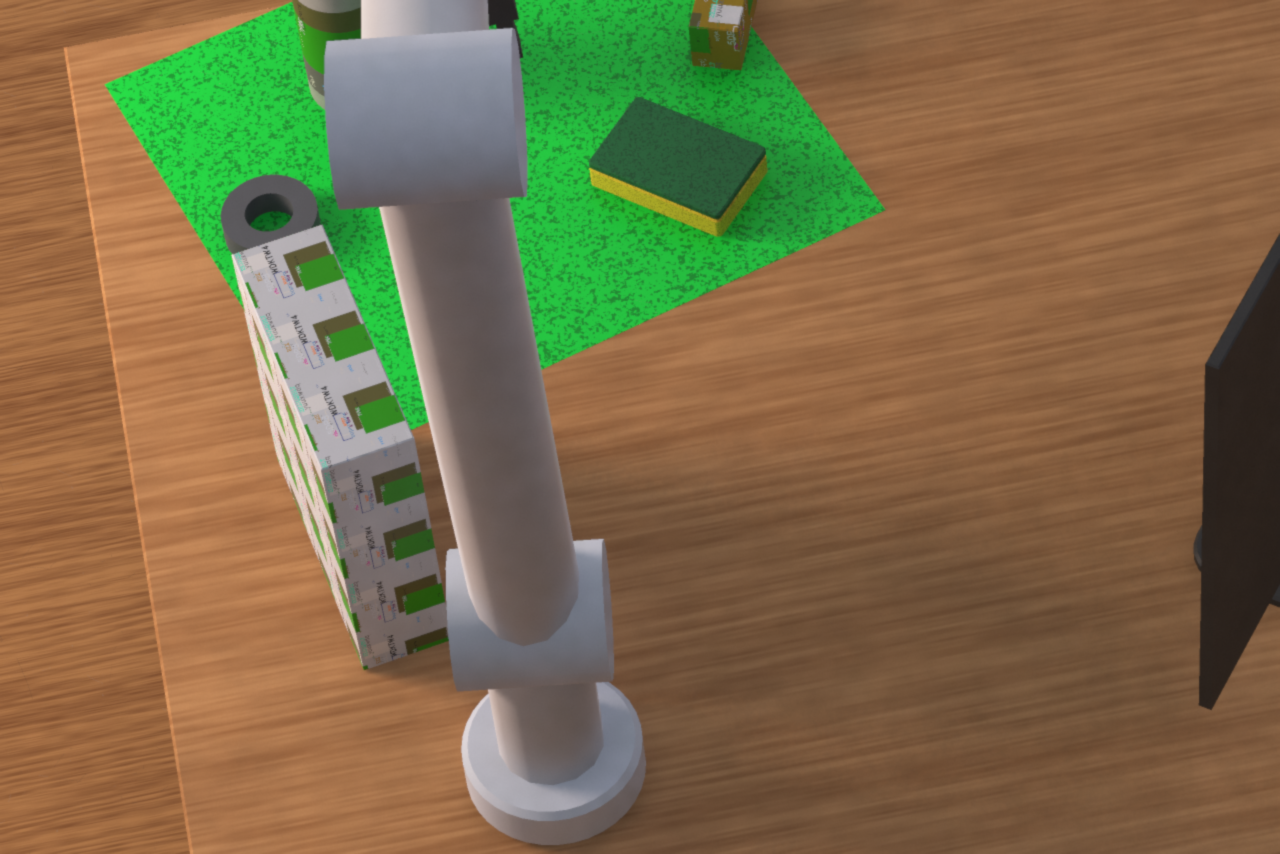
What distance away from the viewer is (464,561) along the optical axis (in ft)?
9.505

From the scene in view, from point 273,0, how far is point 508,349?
1976 millimetres

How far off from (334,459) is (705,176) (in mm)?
447

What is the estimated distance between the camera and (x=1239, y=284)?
330.6 cm

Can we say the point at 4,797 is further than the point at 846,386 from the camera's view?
Yes

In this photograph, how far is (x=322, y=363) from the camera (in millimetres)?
3057

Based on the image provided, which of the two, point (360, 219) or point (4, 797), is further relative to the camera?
point (4, 797)

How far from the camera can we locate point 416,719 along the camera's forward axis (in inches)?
124.29

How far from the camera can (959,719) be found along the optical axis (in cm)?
312.7

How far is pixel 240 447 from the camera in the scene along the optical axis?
328.9cm

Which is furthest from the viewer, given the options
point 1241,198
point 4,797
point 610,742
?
point 4,797

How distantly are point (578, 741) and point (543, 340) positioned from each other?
360 millimetres

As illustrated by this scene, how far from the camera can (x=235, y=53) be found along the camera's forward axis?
3.485m

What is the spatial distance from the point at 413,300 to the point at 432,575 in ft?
1.763

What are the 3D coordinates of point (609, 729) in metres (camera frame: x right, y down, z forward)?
(-0.018, 0.181, 3.100)

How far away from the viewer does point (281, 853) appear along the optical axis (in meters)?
3.107

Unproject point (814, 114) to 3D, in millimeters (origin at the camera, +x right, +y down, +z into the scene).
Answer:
(115, -206, 3415)
